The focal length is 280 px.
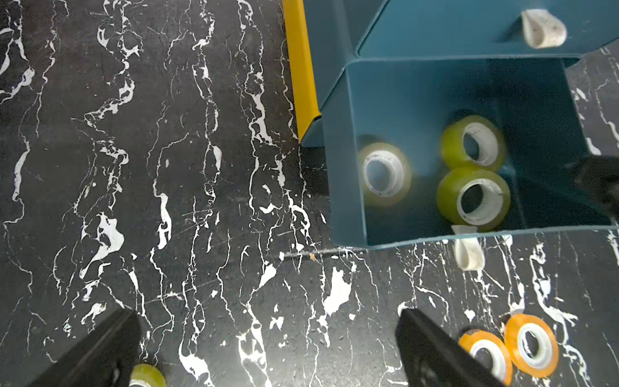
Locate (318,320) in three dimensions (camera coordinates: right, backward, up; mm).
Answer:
(6, -291, -117)

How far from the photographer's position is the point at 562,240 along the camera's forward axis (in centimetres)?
38.3

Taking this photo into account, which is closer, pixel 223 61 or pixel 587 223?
pixel 587 223

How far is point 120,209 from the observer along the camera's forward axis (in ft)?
0.843

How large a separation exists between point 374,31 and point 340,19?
0.041 m

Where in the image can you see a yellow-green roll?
[156, 384]

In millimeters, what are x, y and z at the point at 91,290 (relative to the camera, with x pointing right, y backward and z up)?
(-204, -239, -85)

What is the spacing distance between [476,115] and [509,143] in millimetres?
48

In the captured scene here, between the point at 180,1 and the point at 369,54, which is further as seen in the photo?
the point at 180,1

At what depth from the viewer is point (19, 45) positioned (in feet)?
0.832

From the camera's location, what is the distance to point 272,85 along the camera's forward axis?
32.4 centimetres

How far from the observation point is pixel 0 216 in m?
0.227

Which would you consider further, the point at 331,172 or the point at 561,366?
the point at 561,366

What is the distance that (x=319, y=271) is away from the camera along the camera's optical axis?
29.9cm

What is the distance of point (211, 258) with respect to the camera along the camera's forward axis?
0.895 ft

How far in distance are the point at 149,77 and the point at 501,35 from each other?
1.055 feet

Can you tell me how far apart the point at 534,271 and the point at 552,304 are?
3.6 centimetres

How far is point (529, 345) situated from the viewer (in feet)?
1.131
